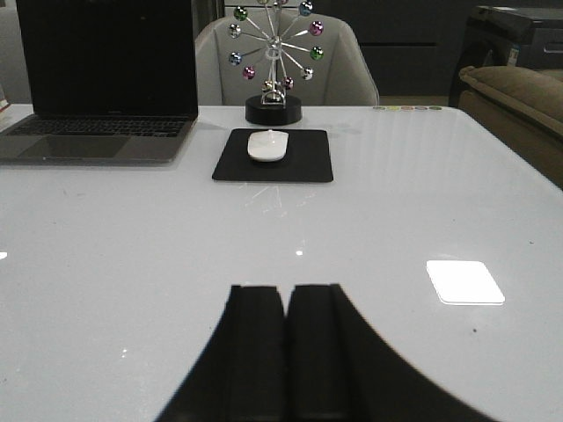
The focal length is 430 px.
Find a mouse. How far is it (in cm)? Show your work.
Location: (270, 145)
Edges: (247, 145), (287, 145)
Apparent span = 287 - 247 = 40 px
Actual span ≈ 5.8 cm
Distance = focal length × actual span / apparent span = 430 × 5.8 / 40 = 62.4 cm
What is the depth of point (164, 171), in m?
0.600
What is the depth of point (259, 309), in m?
0.102
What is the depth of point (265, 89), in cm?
78.9
